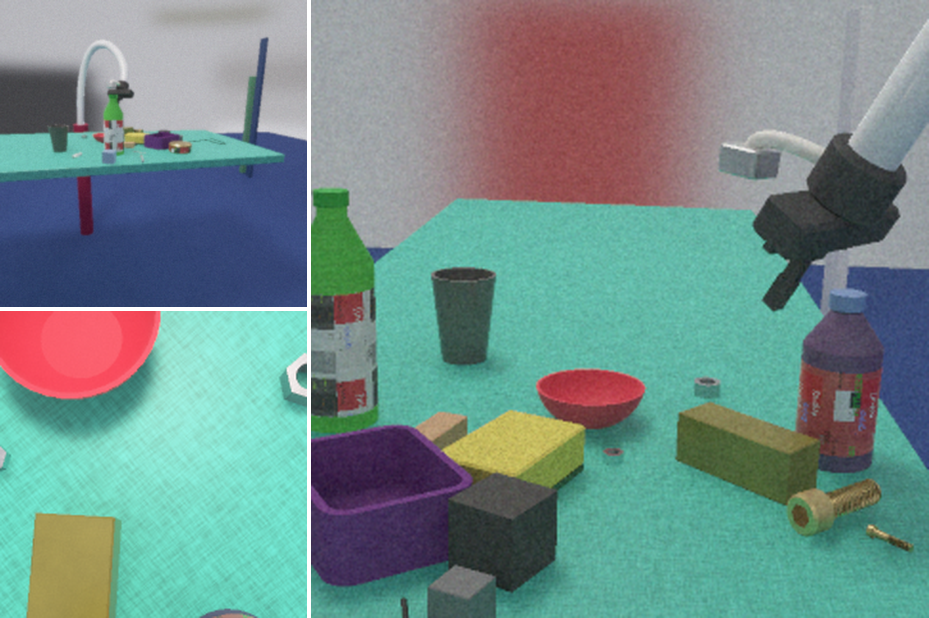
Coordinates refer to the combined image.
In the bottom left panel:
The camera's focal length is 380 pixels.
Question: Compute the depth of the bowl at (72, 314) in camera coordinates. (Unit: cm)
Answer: 25.4 centimeters

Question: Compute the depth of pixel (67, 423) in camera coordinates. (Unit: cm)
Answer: 24.5 centimeters

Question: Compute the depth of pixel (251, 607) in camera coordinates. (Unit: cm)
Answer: 22.4 centimeters

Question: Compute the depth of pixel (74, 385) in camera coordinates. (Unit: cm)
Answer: 24.1 centimeters

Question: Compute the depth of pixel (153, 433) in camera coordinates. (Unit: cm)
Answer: 24.4 centimeters

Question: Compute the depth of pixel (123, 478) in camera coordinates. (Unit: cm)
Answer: 23.8 centimeters

